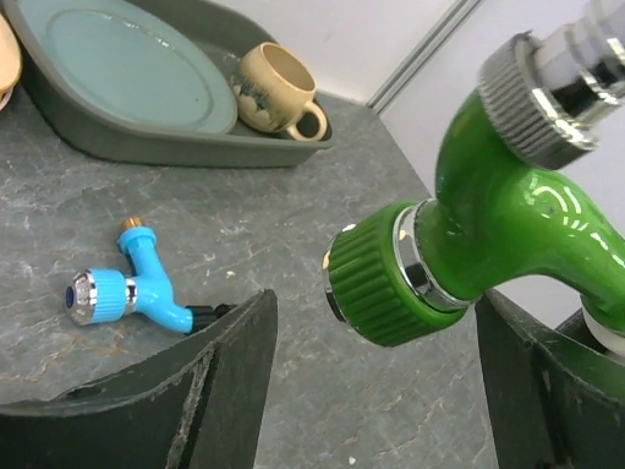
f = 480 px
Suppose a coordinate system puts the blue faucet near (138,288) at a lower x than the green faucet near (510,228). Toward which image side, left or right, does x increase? Right
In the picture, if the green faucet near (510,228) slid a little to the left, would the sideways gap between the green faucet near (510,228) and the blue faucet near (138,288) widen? No
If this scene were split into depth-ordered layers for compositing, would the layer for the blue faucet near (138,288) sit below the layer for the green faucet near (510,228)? Yes
